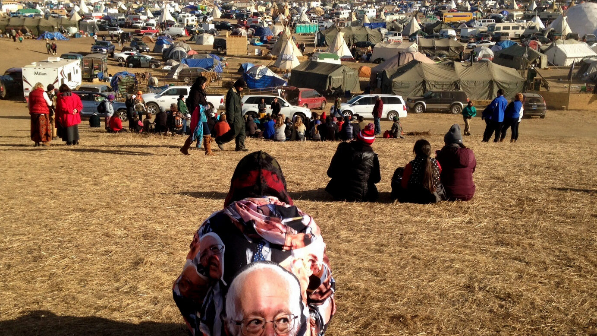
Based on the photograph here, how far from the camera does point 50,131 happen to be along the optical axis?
1213 cm

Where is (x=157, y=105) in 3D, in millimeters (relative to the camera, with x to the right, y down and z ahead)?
(-6717, -2971, 25587)

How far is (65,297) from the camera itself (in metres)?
4.41

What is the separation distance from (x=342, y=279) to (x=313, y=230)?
218 cm

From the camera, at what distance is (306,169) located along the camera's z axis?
9729 millimetres

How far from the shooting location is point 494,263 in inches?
205

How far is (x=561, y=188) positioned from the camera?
8.02m

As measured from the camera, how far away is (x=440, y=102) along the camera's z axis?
29403 millimetres

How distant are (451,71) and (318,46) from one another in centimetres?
3760

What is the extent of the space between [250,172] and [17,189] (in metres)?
6.03

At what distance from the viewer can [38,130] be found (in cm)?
1163

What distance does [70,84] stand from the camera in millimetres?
28541

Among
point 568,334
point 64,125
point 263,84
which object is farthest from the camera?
point 263,84

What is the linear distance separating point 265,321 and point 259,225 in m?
0.46

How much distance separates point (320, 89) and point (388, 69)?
461 centimetres

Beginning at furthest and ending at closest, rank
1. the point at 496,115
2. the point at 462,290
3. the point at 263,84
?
the point at 263,84 → the point at 496,115 → the point at 462,290

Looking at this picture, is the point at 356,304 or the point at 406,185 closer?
the point at 356,304

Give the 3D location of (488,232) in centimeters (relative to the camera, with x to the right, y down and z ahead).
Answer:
(217, 73, 614)

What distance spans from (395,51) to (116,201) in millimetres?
43004

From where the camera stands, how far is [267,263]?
2.54 metres

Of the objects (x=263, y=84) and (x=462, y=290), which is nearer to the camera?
(x=462, y=290)

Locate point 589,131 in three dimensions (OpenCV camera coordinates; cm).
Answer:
(1248, -154, 2315)

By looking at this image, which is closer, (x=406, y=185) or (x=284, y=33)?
(x=406, y=185)
